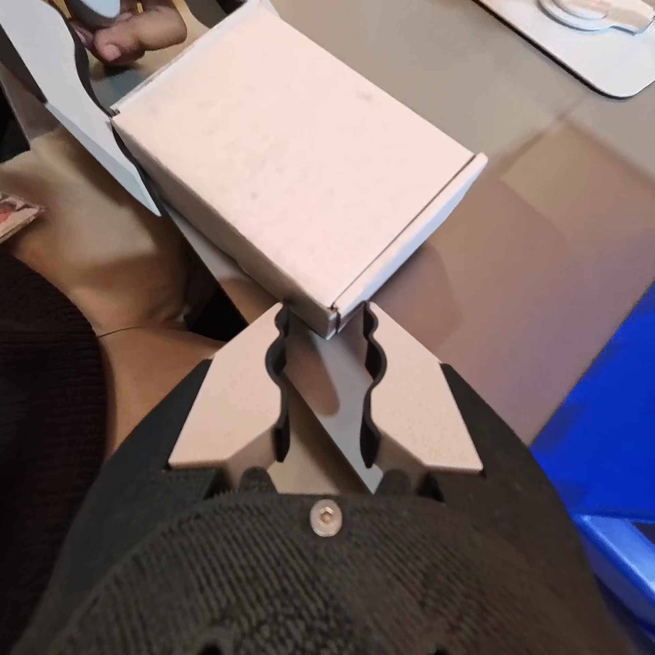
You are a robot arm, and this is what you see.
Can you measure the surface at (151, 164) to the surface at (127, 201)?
~6.3 inches

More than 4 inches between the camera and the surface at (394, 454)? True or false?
false

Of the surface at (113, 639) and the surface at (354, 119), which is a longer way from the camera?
the surface at (354, 119)

